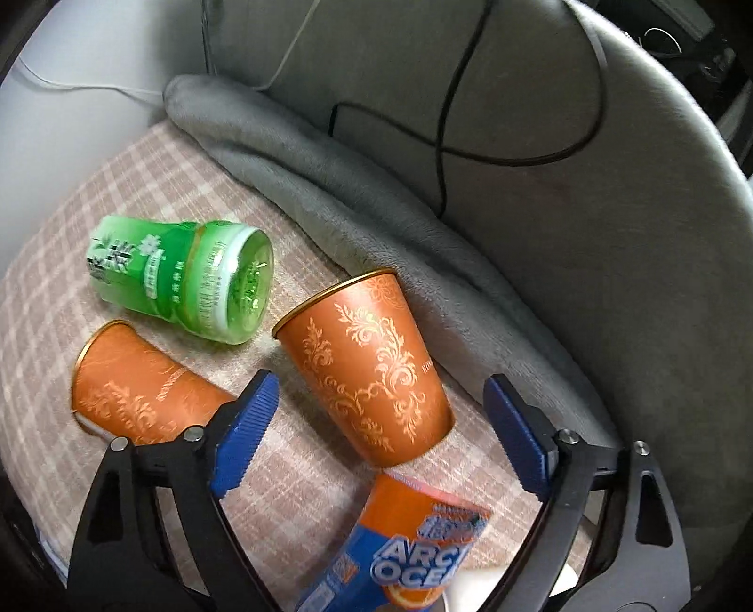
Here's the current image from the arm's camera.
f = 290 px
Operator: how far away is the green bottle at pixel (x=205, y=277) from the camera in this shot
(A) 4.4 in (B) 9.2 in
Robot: A
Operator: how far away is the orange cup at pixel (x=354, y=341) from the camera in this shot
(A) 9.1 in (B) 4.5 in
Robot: B
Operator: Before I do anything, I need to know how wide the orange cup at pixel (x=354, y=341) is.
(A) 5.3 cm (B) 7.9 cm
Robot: A
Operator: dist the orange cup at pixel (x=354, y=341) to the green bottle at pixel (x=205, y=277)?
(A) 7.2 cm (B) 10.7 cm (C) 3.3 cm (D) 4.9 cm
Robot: A
